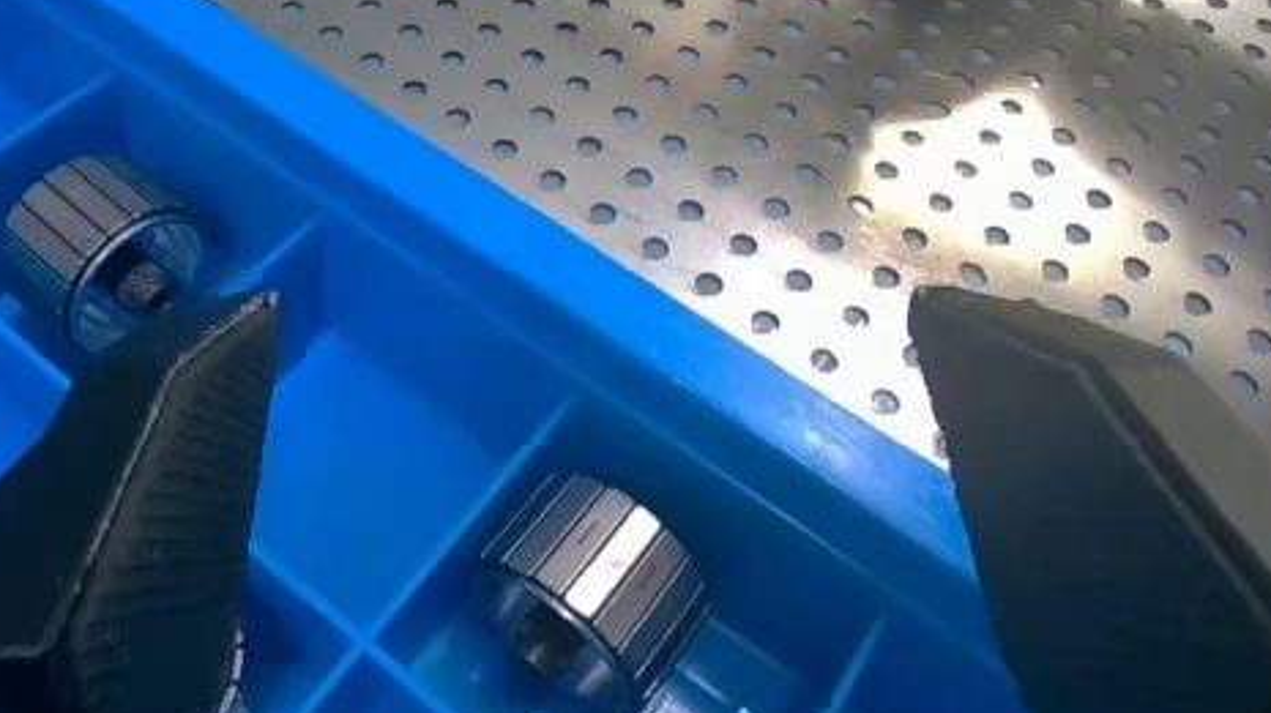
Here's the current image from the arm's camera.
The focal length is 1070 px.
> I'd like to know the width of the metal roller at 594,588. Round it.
3cm.
